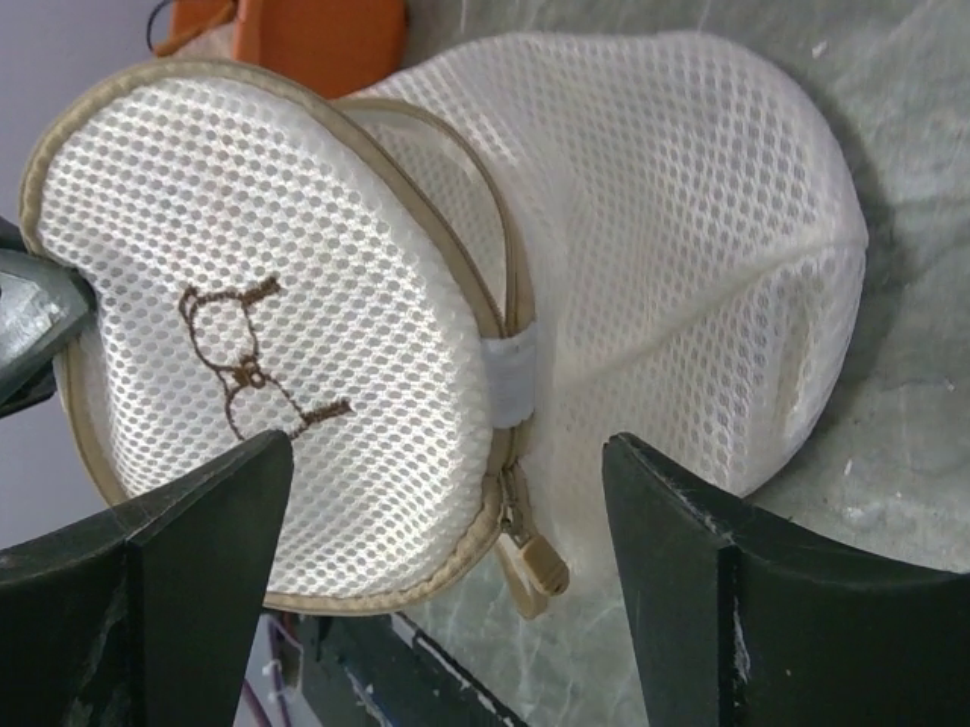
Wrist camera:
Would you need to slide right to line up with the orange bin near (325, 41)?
No
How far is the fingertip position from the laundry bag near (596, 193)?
It's 11.0 centimetres.
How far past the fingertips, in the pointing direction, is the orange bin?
31.0 centimetres ahead.
